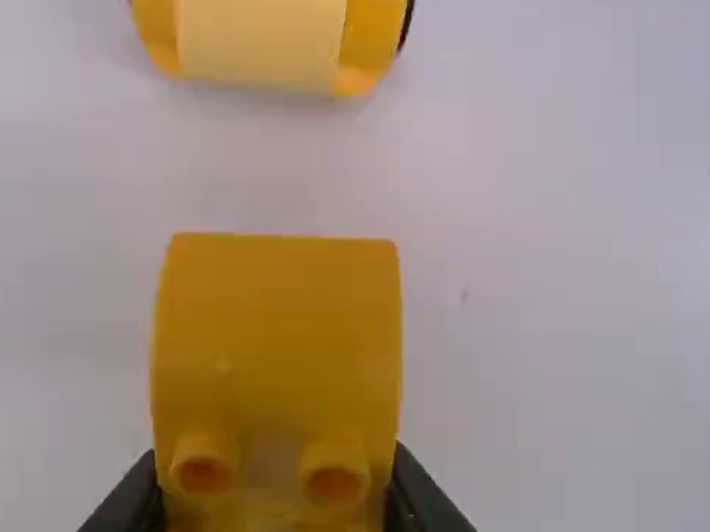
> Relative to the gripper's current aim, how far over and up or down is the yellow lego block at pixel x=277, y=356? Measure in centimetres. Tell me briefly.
Just 0.0 centimetres right and 3.2 centimetres up.
